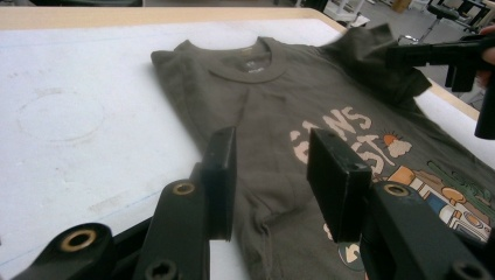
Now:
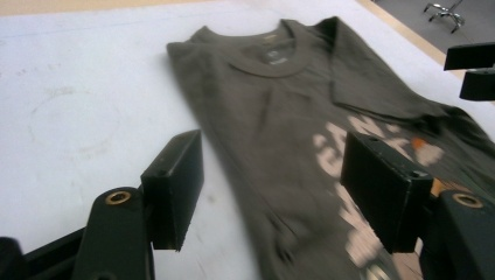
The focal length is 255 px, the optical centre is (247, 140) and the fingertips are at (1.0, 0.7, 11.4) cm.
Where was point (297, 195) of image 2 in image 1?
[272, 178]
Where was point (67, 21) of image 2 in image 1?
[58, 36]
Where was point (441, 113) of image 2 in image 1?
[408, 113]
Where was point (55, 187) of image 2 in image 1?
[40, 171]
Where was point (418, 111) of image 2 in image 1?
[389, 112]
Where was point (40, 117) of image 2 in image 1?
[28, 112]
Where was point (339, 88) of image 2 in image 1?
[312, 92]
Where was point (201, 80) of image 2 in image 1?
[182, 80]
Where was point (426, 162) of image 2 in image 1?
[396, 155]
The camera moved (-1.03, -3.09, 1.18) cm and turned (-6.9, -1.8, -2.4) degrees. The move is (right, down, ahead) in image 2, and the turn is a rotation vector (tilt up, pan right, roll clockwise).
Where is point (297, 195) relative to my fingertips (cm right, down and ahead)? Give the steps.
In image 1: (272, 178)
Lens distortion: small
With the camera's turn undone = (272, 178) rotated by (6.9, 1.8, 2.4) degrees = (279, 148)
Disparity in y = 148 - 195 = -47 px
Pixels from centre = 148 - 140 = 8 px
Depth = (focal length * move down - pixels from centre * move ahead) / disparity = (255 * (-3.09) - 8 * 1.18) / (-47) = (-787.95 - 9.44) / (-47) = -797.39 / (-47) = 17.0 cm
Right of the camera = (x - centre x) * depth / focal length = (297 - 247) * 17.0 / 255 = 3.3 cm
Down from the camera = (y - centre y) * depth / focal length = (195 - 140) * 17.0 / 255 = 3.7 cm
Offset = (right, down, depth) - fingertips = (3.3, 3.7, 17.0) - (1.0, 0.7, 11.4) = (2.3, 3.0, 5.6) cm
Between the fingers? no
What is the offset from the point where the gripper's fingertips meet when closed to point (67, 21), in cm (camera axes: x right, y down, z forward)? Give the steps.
In image 1: (58, 36)
Lens distortion: small
With the camera's turn undone = (58, 36) rotated by (6.9, 1.8, 2.4) degrees = (65, -7)
Disparity in y = -7 - 21 = -28 px
Pixels from centre = -7 - 140 = -147 px
Depth = (focal length * move down - pixels from centre * move ahead) / disparity = (255 * (-3.09) - (-147) * 1.18) / (-28) = (-787.95 - (-173.46)) / (-28) = -614.49 / (-28) = 21.9 cm
Right of the camera: about -15.7 cm
Down from the camera: about -10.4 cm
Offset = (right, down, depth) - fingertips = (-15.7, -10.4, 21.9) - (1.0, 0.7, 11.4) = (-16.7, -11.1, 10.5) cm
Between the fingers? no
